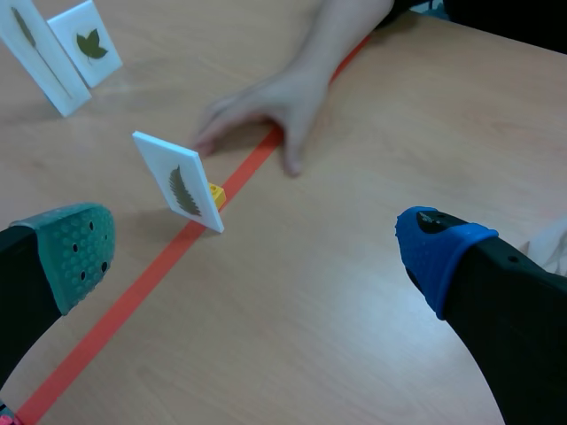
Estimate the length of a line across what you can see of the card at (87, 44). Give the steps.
Physical span ≈ 6.0 cm
Endpoints: (68, 54), (108, 34)
Span in pixels = √((108 - 68)² + (54 - 34)²) = 45 px
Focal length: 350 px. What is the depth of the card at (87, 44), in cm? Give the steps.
Depth = focal length × physical span / span in pixels = 350 × 6.0 / 45 = 46.7 cm
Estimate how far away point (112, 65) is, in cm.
48.8
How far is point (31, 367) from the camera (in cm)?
29.4
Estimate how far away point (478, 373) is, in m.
0.29
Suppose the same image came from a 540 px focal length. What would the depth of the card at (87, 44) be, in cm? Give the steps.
Depth = focal length × physical span / span in pixels = 540 × 6.0 / 45 = 72.0 cm
